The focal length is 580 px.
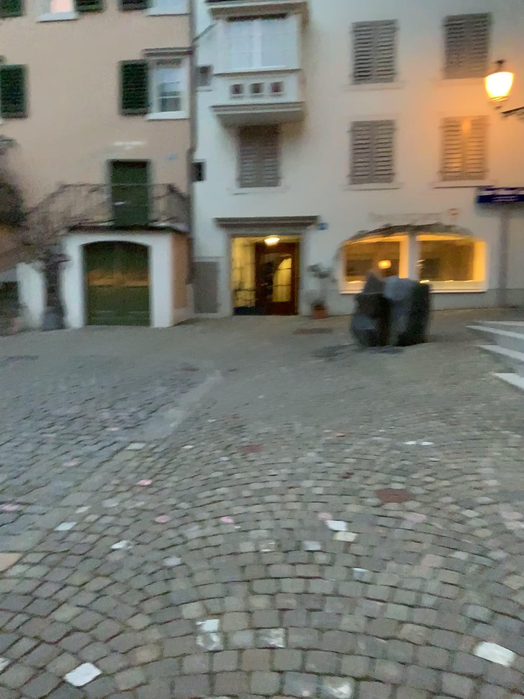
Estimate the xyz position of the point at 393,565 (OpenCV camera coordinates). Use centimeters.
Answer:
(56, 94, 244)

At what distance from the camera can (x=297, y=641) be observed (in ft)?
6.50

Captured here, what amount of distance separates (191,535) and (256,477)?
0.82 metres

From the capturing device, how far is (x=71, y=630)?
6.77 ft

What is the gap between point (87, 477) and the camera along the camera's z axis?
3.60 m

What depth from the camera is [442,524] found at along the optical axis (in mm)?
2799

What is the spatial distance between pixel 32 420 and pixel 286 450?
2.30m

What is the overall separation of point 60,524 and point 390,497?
1.73 m

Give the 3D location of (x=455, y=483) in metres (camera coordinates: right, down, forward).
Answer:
(1.11, 0.81, 3.30)

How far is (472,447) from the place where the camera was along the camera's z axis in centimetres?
390

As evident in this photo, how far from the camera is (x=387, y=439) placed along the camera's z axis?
13.7 feet

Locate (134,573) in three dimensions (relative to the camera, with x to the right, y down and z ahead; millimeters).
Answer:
(-533, 969, 2426)

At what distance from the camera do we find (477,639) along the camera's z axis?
196cm

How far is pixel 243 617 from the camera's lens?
6.93 ft

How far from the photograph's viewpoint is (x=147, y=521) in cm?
293

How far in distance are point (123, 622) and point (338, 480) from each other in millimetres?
1644

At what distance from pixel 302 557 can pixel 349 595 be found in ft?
1.11
